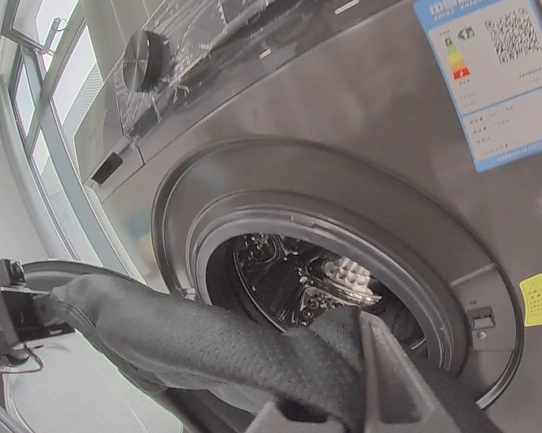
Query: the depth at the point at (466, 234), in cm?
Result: 16.4 centimetres
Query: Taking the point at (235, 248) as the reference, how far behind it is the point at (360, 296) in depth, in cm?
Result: 21.7 centimetres
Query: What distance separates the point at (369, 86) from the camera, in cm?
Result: 15.1 centimetres
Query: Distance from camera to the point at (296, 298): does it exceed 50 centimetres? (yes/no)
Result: yes
